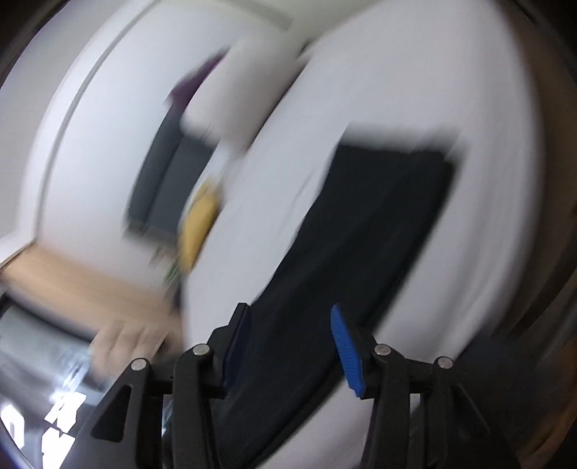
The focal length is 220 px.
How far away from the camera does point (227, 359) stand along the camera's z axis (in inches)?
3.00

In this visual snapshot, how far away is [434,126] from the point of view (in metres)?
0.220

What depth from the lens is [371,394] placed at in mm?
63

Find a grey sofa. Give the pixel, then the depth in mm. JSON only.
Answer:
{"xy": [158, 188], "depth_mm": 1865}

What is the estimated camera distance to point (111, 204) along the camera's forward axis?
1773 millimetres

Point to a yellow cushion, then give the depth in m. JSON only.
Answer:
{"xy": [200, 220], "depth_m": 1.104}

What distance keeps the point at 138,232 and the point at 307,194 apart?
2.154 meters

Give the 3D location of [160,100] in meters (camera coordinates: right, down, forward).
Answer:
(-1.357, -1.591, 1.656)

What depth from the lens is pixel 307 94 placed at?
0.672m

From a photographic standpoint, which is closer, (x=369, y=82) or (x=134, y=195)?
(x=369, y=82)

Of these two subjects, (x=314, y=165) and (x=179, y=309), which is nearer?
(x=314, y=165)

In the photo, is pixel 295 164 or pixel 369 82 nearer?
pixel 369 82

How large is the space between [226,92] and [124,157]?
5.441ft

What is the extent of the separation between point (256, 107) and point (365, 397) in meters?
1.153

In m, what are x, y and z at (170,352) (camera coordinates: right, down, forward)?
(-0.950, 0.815, 1.467)

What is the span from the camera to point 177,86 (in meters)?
0.925

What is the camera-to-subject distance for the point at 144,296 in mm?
2090

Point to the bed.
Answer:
(497, 180)

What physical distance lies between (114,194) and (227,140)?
5.650ft

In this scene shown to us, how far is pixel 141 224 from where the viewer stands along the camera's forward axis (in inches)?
74.64
